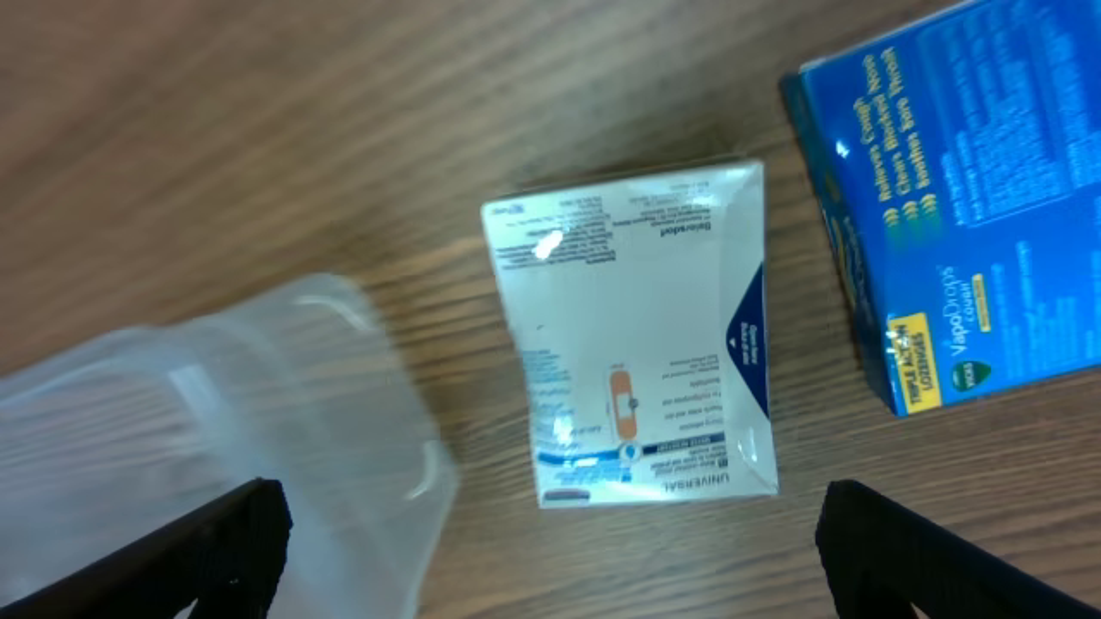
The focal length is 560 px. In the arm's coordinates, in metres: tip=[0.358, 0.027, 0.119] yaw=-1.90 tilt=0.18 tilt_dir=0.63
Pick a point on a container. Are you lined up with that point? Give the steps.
Container: at (258, 392)
Spot straight below the gripper: (585, 337)
Error right in the picture ≈ -0.145 m
Error up in the picture ≈ -0.051 m
Picture right, in the arm's axes = (cos(yaw), sin(yaw)) = (cos(-1.90), sin(-1.90)) = (-0.323, -0.946)
Picture up, in the arm's axes = (-sin(yaw), cos(yaw)) = (0.946, -0.323)
Move = error right · picture right + error up · picture up = -0.145 · (-0.323, -0.946) + (-0.051) · (0.946, -0.323) = (-0.001, 0.154) m
Target = tip + move = (0.358, 0.027) + (-0.001, 0.154) = (0.357, 0.181) m
Distance to move = √((-0.001)² + 0.154²) = 0.154 m
Lined up (within 0.02 m)? 0.154 ≥ 0.02, so no
